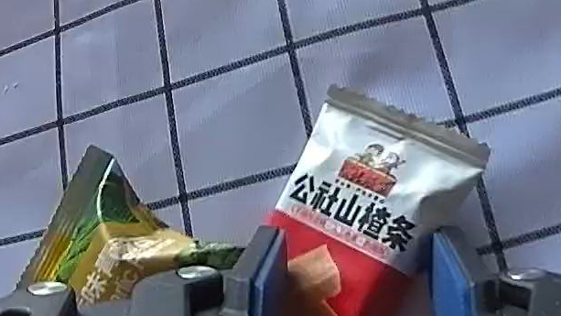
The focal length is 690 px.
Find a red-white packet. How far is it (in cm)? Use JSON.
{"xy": [376, 179], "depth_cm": 15.0}
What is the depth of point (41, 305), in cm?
8.0
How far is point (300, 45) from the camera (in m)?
0.204
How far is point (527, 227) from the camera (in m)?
0.170
